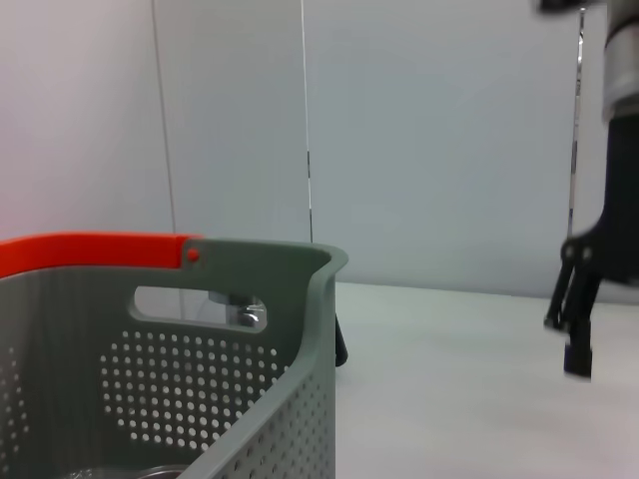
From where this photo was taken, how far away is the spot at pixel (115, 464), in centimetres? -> 46.8 centimetres
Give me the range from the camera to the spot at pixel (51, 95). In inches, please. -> 18.8 inches
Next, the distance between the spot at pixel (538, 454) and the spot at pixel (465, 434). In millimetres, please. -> 59 millimetres
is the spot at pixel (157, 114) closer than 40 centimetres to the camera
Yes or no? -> No
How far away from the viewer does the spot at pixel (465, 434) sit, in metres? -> 0.514 metres
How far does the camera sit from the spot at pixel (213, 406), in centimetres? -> 43.5 centimetres
